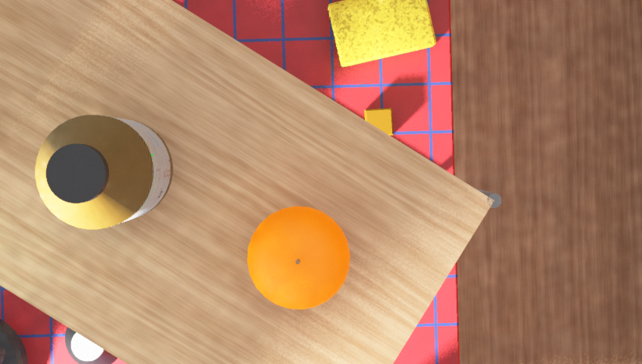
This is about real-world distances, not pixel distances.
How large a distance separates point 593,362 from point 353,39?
100.7 cm

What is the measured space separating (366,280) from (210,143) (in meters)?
0.129

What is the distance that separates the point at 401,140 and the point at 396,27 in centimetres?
11.7

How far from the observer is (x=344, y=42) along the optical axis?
1.533 m

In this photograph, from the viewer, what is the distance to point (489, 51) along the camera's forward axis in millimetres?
2358

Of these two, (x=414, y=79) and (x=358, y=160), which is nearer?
(x=358, y=160)

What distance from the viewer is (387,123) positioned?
154.3 centimetres

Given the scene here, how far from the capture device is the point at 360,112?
5.151 ft

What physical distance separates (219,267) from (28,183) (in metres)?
0.130

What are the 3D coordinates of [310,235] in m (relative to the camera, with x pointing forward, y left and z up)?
(0.914, 0.006, -0.031)

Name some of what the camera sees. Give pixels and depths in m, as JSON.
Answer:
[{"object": "bottle", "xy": [102, 171], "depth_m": 0.779}]

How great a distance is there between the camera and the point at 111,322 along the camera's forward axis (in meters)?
0.969

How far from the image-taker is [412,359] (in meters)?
1.575

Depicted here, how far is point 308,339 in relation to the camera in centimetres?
96.9

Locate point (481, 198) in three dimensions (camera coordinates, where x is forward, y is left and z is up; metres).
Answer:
(0.967, -0.100, -0.010)

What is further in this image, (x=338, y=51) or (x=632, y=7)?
(x=632, y=7)

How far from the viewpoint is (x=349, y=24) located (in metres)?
1.533

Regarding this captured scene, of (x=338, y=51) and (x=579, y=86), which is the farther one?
(x=579, y=86)
